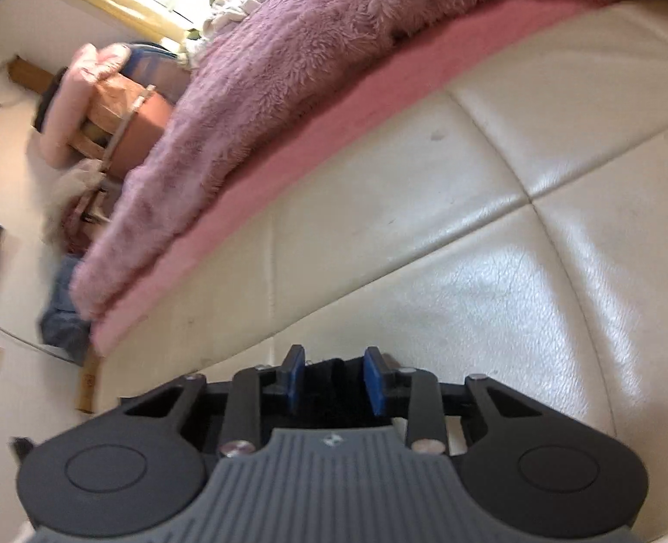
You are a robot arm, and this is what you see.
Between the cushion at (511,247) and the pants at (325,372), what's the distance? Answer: My estimate is 10.4 centimetres.
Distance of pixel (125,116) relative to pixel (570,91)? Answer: I get 195.7 centimetres.
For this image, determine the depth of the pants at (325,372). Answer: 14.1 centimetres.
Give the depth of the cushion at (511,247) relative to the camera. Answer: The cushion at (511,247) sits about 13.5 centimetres away.
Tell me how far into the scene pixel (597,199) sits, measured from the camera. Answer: The camera is 10.9 centimetres from pixel (597,199).
